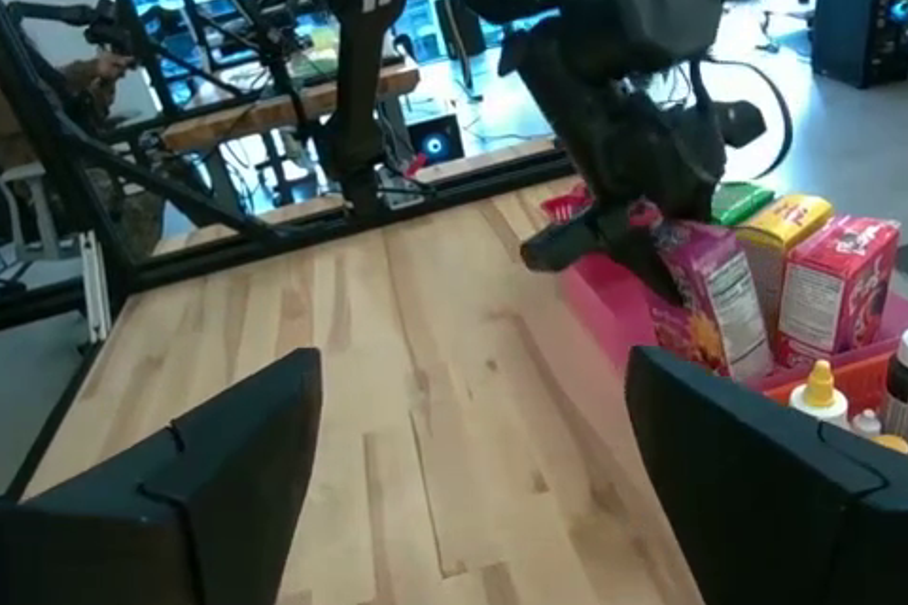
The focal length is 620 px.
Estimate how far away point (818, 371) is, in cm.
32.7
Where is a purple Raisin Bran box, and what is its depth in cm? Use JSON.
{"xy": [712, 331], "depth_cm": 41.5}
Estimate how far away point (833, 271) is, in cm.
38.8
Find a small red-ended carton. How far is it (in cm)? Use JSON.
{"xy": [842, 261], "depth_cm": 39.0}
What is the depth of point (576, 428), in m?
0.485
